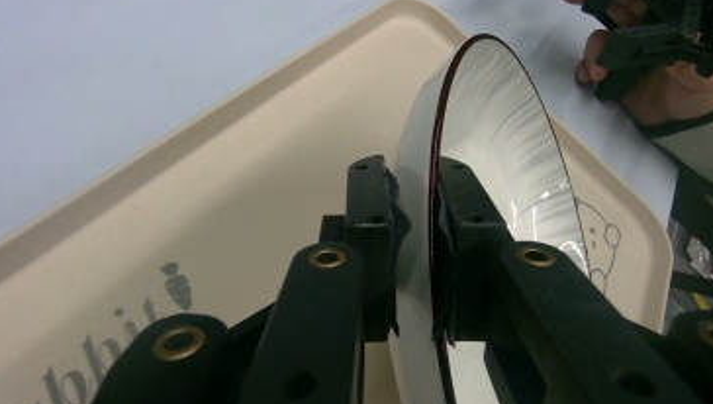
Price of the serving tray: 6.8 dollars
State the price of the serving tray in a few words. 6.8 dollars
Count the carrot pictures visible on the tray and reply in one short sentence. There is one carrot picture on the tray.
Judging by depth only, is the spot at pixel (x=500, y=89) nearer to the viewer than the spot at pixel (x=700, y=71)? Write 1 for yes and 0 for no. 1
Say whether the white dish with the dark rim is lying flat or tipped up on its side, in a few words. Tipped up on its side
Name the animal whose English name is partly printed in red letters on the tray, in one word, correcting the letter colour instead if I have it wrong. Gray
